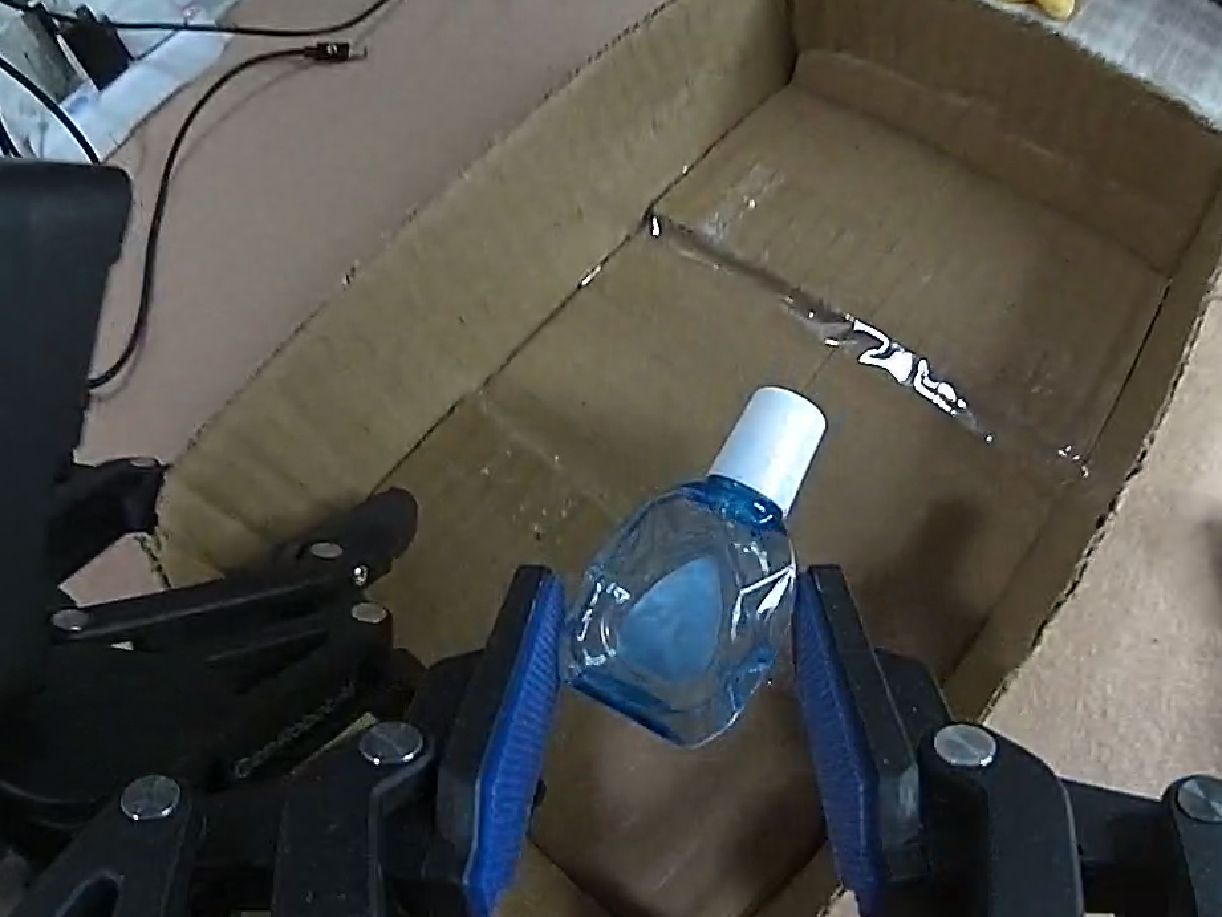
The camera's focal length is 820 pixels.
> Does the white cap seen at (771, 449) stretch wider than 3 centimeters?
nope
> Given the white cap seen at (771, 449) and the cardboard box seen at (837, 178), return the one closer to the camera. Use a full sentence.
In the comparison between the white cap seen at (771, 449) and the cardboard box seen at (837, 178), the closer to the camera is the white cap.
